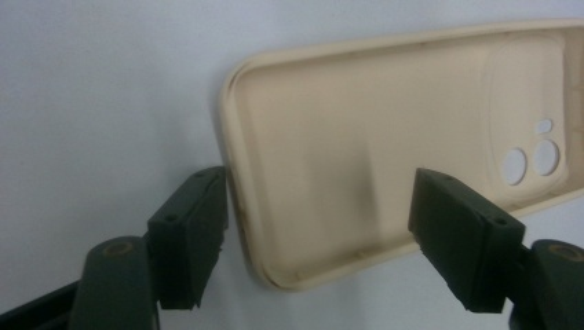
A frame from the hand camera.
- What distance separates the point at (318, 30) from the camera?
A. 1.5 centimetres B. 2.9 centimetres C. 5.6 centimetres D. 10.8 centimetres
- D. 10.8 centimetres
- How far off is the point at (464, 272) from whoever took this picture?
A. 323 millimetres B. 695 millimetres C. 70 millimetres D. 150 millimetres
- C. 70 millimetres
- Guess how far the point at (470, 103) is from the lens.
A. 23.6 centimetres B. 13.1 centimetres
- B. 13.1 centimetres
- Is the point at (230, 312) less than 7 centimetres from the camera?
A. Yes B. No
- B. No
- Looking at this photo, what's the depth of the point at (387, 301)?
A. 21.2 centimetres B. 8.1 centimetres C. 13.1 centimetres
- C. 13.1 centimetres
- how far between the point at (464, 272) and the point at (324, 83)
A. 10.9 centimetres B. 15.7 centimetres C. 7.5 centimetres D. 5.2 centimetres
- C. 7.5 centimetres
